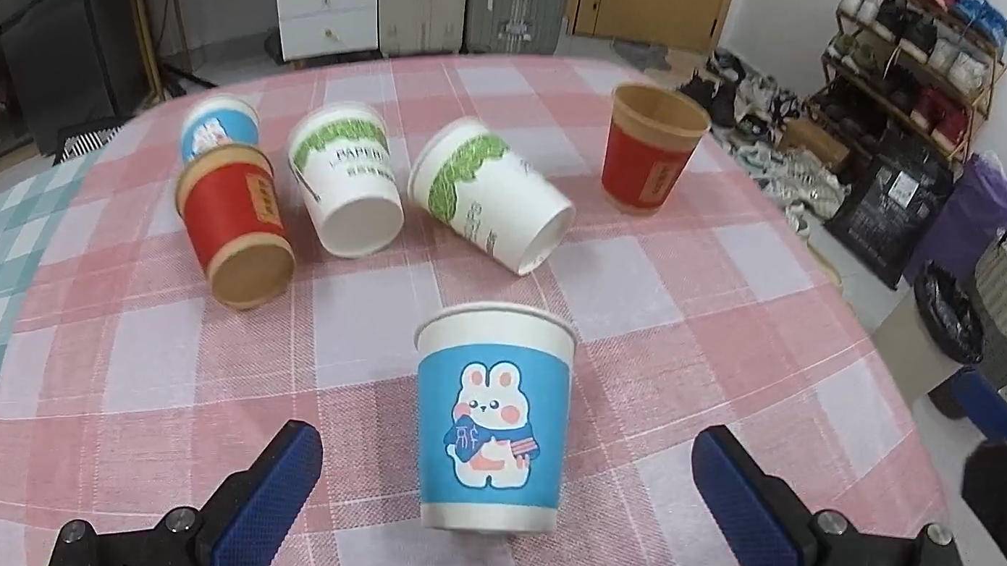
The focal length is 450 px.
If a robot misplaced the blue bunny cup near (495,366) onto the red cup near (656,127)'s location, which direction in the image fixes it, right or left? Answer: left
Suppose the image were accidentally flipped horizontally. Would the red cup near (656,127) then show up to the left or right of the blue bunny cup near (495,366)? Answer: left
